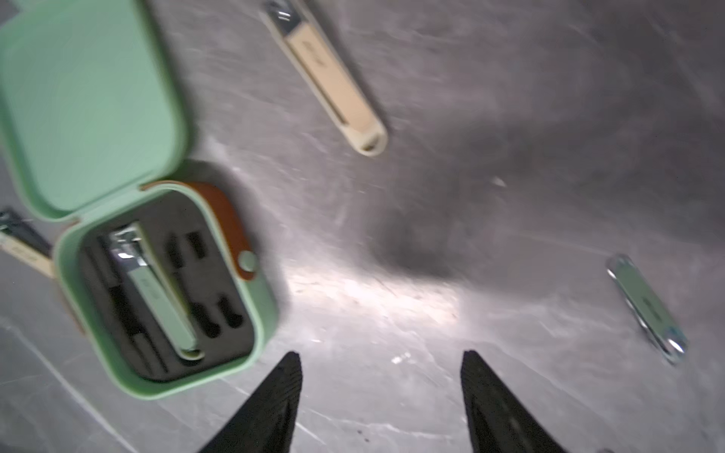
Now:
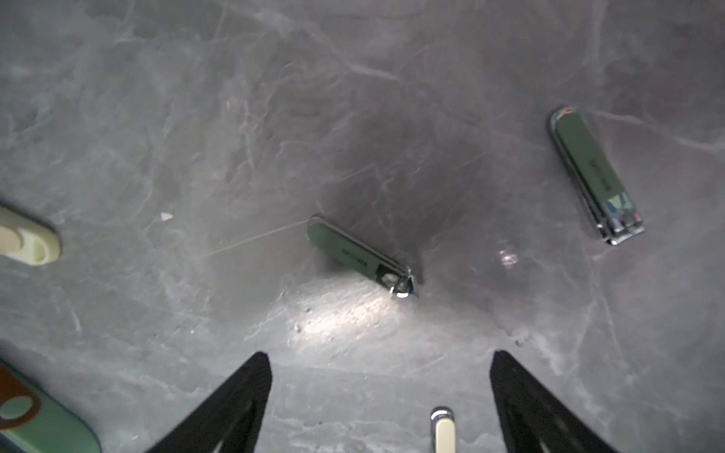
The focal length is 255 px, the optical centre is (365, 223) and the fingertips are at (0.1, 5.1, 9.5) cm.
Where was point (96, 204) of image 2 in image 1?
[443, 135]
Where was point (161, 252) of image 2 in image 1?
[469, 206]
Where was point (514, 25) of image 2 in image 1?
out of view
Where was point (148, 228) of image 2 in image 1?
[476, 182]
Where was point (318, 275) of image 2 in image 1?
[591, 301]
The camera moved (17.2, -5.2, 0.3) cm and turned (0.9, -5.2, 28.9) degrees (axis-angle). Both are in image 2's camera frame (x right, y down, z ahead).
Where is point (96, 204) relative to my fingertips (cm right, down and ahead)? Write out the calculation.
Match in image 1: (443, 135)
Lens distortion: small
Without the rotation = (443, 135) rotated by (-0.9, 5.2, -28.9) degrees = (415, 104)
Disparity in x = 415 - 96 = 319 px
Pixels from centre = 415 - 365 = 50 px
Depth = (focal length * move right - pixels from centre * move ahead) / disparity = (255 * 17.2 - 50 * 0.3) / 319 = (4386 - 15) / 319 = 4371 / 319 = 13.7 cm
Right of the camera = (x - centre x) * depth / focal length = (96 - 365) * 13.7 / 255 = -14.5 cm
Down from the camera = (y - centre y) * depth / focal length = (204 - 223) * 13.7 / 255 = -1.0 cm
Offset = (right, down, depth) - fingertips = (-14.5, -1.0, 13.7) - (0.1, 5.1, 9.5) = (-14.6, -6.1, 4.2) cm
Between the fingers? no
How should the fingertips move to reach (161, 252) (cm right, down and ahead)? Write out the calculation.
Match in image 1: (469, 206)
Lens distortion: small
Without the rotation = (469, 206) rotated by (-0.9, 5.2, -28.9) degrees = (474, 154)
Disparity in x = 474 - 161 = 313 px
Pixels from centre = 474 - 365 = 109 px
Depth = (focal length * move right - pixels from centre * move ahead) / disparity = (255 * 17.2 - 109 * 0.3) / 313 = (4386 - 32.7) / 313 = 4353.3 / 313 = 13.9 cm
Right of the camera = (x - centre x) * depth / focal length = (161 - 365) * 13.9 / 255 = -11.1 cm
Down from the camera = (y - centre y) * depth / focal length = (252 - 223) * 13.9 / 255 = 1.6 cm
Offset = (right, down, depth) - fingertips = (-11.1, 1.6, 13.9) - (0.1, 5.1, 9.5) = (-11.2, -3.5, 4.4) cm
Between the fingers? no
